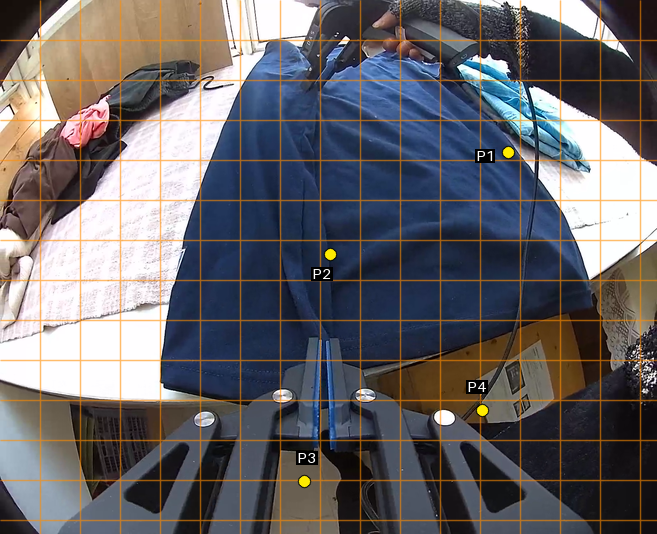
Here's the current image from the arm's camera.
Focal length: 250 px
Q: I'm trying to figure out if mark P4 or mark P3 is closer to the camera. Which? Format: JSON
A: {"estimate": "mark P4"}
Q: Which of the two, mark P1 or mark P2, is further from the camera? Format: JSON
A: {"estimate": "mark P1"}
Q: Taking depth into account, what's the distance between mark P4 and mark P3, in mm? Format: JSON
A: {"estimate_mm": 704}
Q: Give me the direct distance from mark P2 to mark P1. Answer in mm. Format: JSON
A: {"estimate_mm": 263}
